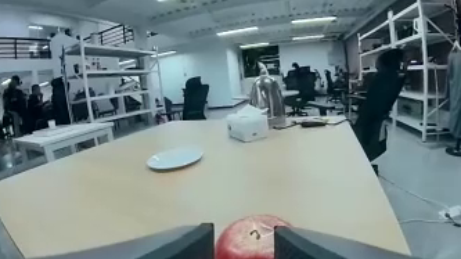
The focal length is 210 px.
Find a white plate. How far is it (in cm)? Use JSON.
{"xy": [169, 159], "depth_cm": 54.6}
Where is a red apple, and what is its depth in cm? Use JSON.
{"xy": [242, 251], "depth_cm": 13.6}
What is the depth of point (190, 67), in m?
5.47
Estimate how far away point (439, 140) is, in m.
2.27
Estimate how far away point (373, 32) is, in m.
3.64
